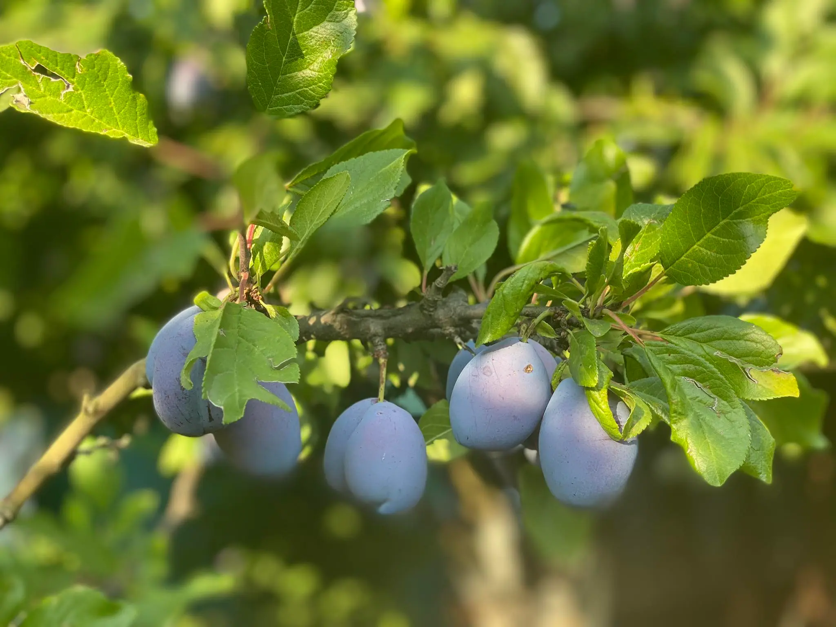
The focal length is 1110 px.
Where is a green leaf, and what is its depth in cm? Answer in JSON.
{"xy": [701, 411], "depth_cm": 36.6}
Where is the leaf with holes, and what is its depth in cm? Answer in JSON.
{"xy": [241, 357], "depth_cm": 35.6}
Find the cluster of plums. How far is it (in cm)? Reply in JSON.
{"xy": [393, 434], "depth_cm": 40.5}
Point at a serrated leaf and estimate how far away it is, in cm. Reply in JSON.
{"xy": [736, 354], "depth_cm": 38.6}
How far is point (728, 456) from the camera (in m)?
0.359
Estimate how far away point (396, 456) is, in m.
0.402
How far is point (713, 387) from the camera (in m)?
0.371
